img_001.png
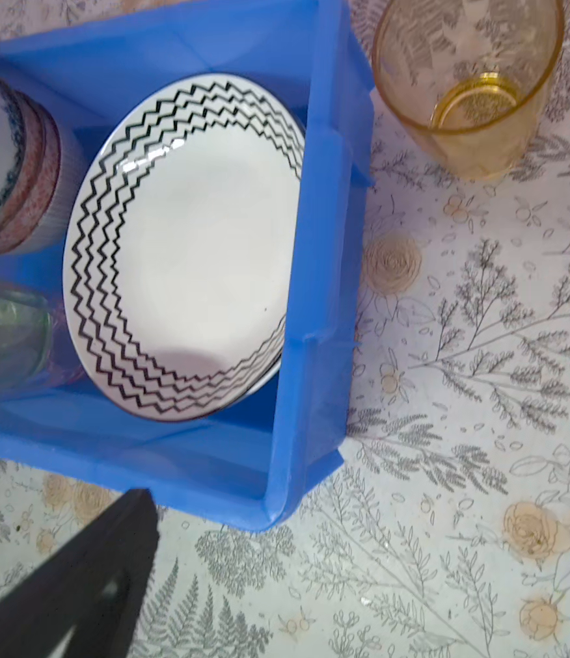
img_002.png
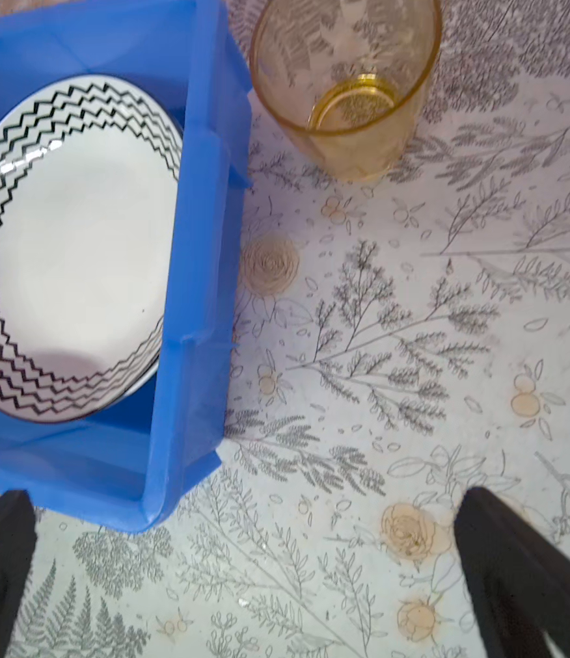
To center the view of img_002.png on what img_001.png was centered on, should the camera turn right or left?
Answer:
Left.
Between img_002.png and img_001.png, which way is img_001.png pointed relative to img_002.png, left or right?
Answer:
Left.
